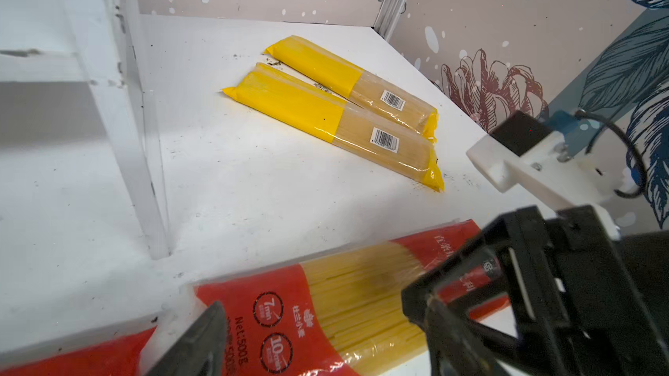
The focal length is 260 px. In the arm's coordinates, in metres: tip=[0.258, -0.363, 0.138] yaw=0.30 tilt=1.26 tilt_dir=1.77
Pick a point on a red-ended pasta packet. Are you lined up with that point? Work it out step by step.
Red-ended pasta packet: at (340, 297)
Where the gripper would land if lowered straight down: (272, 368)
Gap right in the picture ≈ 0.048 m
Gap up in the picture ≈ 0.045 m
Picture right, in the arm's axes = (cos(yaw), sin(yaw)) = (cos(0.30), sin(0.30)) = (0.955, 0.296)
Picture up, in the arm's axes = (-sin(yaw), cos(yaw)) = (-0.296, 0.955)
Move = gap right × picture right + gap up × picture up = 0.048 × (0.955, 0.296) + 0.045 × (-0.296, 0.955) = (0.033, 0.057) m
Goal = tip + move = (0.258, -0.363) + (0.033, 0.057) = (0.291, -0.306) m
Distance to move = √(0.033² + 0.057²) = 0.066 m
Lined up (within 0.02 m)? 0.066 ≥ 0.02, so no
